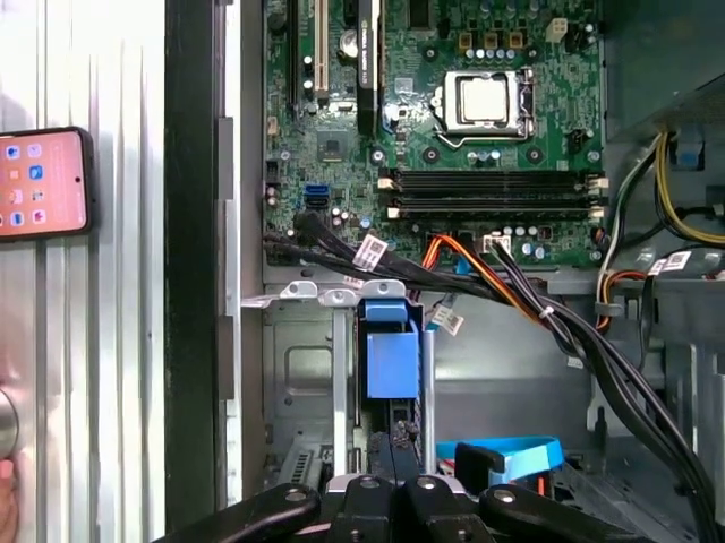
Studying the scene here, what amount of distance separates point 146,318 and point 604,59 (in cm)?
40.0

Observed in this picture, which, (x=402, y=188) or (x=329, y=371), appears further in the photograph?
(x=329, y=371)

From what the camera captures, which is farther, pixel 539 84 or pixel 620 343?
pixel 539 84

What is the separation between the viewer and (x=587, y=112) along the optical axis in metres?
0.33

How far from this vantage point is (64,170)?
325mm

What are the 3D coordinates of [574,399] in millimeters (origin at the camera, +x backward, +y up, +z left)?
(-340, -94, -162)

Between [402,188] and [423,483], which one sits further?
[402,188]

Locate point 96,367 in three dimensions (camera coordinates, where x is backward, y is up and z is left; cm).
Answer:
(-33.8, -6.9, 20.2)

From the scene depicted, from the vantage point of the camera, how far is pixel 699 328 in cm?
23.3

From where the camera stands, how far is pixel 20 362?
1.108 ft

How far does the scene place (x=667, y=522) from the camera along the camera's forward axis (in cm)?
25.2

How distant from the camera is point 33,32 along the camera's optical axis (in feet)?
1.12

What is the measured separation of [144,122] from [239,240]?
0.23 metres

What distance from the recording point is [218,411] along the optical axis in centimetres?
16.7

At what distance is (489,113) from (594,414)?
0.705ft

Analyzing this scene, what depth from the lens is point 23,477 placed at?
0.34 m

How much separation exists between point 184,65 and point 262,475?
24.8 cm

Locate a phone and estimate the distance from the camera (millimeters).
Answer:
[42, 184], 326 millimeters
